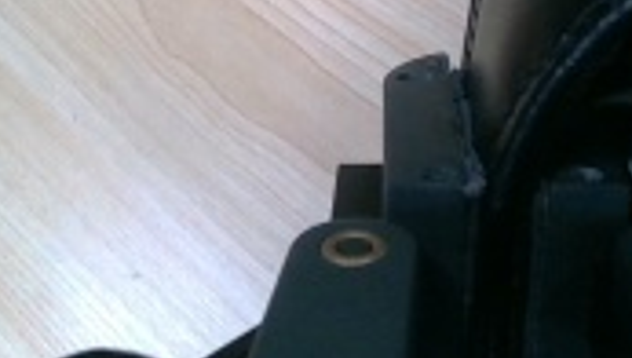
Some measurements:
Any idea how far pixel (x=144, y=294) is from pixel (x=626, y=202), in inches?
Straight line: 6.3 in.

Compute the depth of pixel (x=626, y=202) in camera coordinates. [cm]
Somewhere near 7.7 cm.

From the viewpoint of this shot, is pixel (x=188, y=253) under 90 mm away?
no

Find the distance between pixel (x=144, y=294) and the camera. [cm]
Roughly 21.6 cm from the viewpoint.

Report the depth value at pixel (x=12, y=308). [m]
Looks like 0.237 m.

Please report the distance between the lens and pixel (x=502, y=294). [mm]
That's 86 mm.

